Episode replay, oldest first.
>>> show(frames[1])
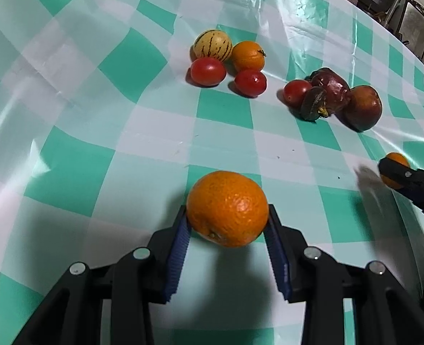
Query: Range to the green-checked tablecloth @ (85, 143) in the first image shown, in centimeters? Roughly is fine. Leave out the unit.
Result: 15
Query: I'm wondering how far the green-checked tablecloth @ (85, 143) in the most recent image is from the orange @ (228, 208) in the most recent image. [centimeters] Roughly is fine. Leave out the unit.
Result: 12
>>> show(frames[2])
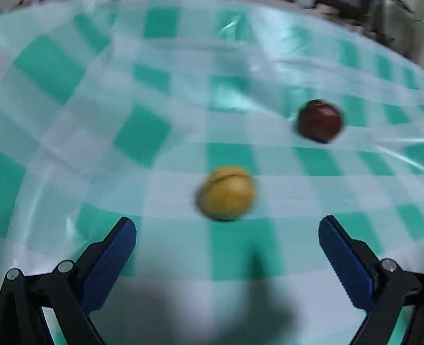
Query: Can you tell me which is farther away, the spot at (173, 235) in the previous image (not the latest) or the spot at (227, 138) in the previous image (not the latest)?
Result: spot at (227, 138) in the previous image (not the latest)
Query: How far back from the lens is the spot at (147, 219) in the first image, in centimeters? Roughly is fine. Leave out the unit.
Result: 13
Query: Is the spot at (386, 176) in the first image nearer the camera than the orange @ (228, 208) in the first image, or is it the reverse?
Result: orange @ (228, 208) in the first image
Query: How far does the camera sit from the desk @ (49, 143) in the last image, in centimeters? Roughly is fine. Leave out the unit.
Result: 14
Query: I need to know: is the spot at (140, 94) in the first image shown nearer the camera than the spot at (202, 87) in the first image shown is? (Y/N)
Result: Y
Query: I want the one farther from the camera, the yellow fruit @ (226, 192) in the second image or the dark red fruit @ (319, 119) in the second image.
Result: dark red fruit
